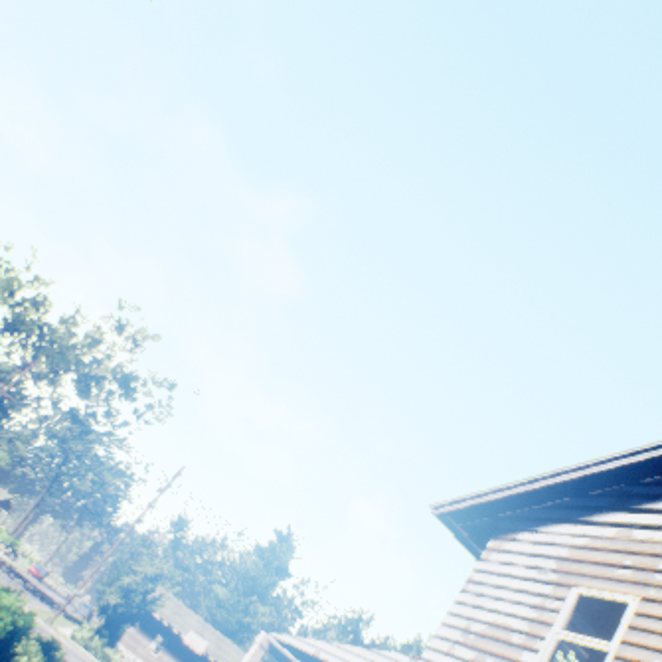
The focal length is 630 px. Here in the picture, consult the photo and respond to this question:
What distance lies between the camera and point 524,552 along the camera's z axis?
10.4m

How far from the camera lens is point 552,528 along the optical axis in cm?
1041

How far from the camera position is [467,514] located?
11.9 m

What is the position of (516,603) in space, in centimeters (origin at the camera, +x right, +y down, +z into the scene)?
(293, 436, 953)

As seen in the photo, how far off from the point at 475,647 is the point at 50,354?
46.7 meters

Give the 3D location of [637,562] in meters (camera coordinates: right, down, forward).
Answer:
(4.34, 3.35, 8.80)

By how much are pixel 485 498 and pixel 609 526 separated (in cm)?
228

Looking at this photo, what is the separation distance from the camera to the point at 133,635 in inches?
1791

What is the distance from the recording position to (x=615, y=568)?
352 inches

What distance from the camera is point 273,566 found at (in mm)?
63514

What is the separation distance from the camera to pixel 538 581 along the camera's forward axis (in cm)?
963

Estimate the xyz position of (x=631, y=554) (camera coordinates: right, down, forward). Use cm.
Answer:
(433, 330, 897)

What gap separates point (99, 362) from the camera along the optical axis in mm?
52978

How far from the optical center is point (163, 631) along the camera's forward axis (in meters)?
46.2

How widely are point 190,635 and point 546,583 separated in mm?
43299
